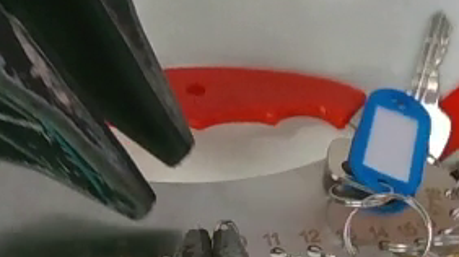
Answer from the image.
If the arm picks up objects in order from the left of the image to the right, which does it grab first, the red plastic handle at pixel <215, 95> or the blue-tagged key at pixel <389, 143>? the red plastic handle
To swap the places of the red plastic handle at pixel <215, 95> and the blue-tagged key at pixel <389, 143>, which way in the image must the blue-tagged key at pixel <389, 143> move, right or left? left
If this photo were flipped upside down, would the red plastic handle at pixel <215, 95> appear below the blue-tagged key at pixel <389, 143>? yes
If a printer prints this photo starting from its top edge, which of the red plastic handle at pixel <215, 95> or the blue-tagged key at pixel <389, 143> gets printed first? the red plastic handle
